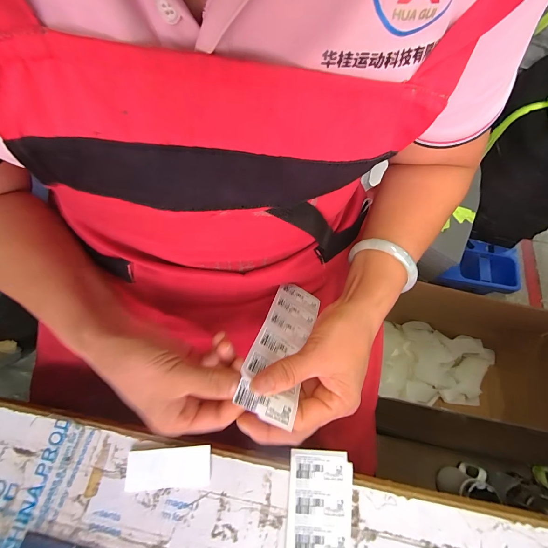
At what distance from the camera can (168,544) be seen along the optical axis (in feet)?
0.786

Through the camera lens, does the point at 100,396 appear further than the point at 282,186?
Yes

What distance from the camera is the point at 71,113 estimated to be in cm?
14.6

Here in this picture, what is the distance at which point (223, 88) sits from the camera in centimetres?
15.0

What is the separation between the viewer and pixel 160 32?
0.468ft

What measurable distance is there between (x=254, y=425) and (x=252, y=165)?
19.5cm

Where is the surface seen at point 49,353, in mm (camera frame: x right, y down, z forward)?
(-306, 108, 376)

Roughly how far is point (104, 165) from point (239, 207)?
3.47 inches

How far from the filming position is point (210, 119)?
0.159m

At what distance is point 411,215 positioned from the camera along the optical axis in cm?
28.5

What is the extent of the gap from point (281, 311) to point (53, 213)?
258 mm

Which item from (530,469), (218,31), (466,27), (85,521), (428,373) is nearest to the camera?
(218,31)

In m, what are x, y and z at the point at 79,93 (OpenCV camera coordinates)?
(-0.100, -0.093, 0.142)

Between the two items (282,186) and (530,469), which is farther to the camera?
(530,469)

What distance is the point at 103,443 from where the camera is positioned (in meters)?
0.268

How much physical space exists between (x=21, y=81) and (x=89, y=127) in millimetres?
30

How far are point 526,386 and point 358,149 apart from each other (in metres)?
1.034

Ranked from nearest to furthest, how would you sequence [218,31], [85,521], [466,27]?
[218,31]
[466,27]
[85,521]

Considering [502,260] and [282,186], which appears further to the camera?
[502,260]

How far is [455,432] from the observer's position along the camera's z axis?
91.4 centimetres

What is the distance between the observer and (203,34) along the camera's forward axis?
136 millimetres

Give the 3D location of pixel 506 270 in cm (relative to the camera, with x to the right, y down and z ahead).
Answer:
(82.4, -1.2, 97.9)

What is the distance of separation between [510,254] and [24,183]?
1.314 metres
